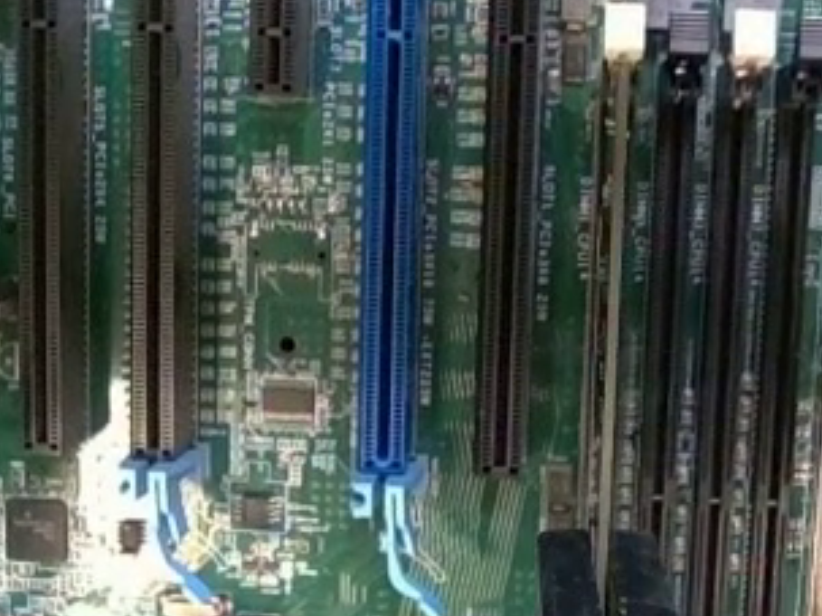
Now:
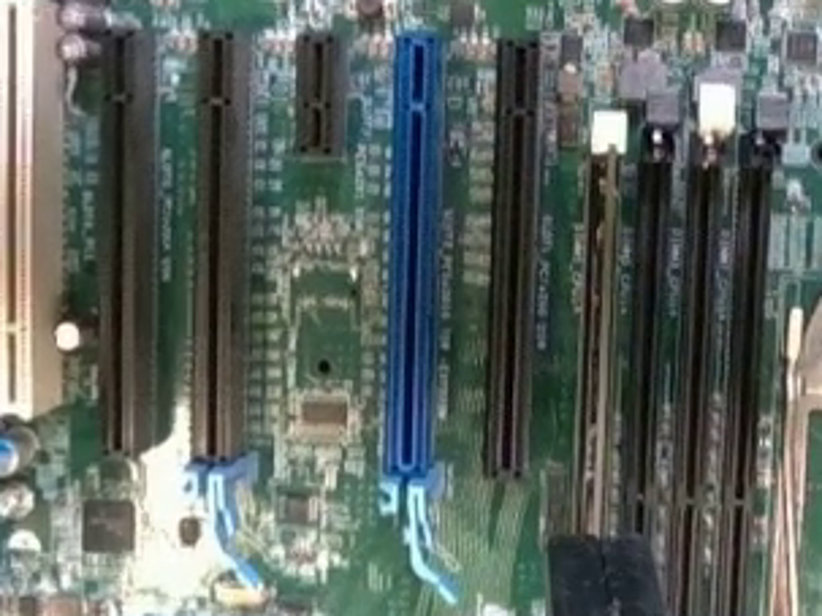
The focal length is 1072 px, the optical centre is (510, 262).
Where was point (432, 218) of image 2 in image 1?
[413, 168]
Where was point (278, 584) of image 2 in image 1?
[234, 597]
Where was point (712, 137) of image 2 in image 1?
[746, 69]
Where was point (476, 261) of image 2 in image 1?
[465, 220]
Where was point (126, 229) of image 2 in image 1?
[49, 181]
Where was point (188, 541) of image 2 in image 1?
[129, 547]
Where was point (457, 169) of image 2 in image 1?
[442, 110]
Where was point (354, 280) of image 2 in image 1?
[321, 242]
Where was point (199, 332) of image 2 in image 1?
[136, 303]
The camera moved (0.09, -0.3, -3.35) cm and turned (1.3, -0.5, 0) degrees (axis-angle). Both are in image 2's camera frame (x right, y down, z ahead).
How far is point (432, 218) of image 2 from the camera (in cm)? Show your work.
In image 1: (413, 168)
Lens distortion: small
Corrected for the turn = (413, 168) rotated by (-1.3, 0.5, 0) degrees = (423, 193)
Disparity in y = 193 − 218 = -25 px
Pixels from centre = 193 − 262 = -69 px
Depth = (focal length × move down − pixels from centre × move ahead) ÷ disparity = (1072 × (-0.3) − (-69) × (-3.35)) ÷ (-25) = (-321.6 − 231.15) ÷ (-25) = -552.75 ÷ (-25) = 22.1 cm
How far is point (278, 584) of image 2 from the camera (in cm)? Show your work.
In image 1: (234, 597)
Lens distortion: small
Corrected for the turn = (234, 597) rotated by (-1.3, 0.5, 0) degrees = (242, 623)
Disparity in y = 623 − 584 = 39 px
Pixels from centre = 623 − 262 = 361 px
Depth = (focal length × move down − pixels from centre × move ahead) ÷ disparity = (1072 × (-0.3) − 361 × (-3.35)) ÷ 39 = (-321.6 − (-1209.35)) ÷ 39 = 887.75 ÷ 39 = 22.8 cm
